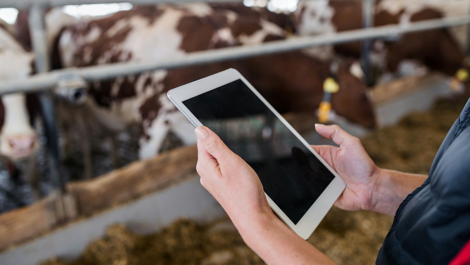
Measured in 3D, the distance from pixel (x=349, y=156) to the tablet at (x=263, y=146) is 0.148 m.
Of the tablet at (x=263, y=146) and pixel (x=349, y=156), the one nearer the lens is the tablet at (x=263, y=146).
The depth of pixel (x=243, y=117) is 0.522 m.
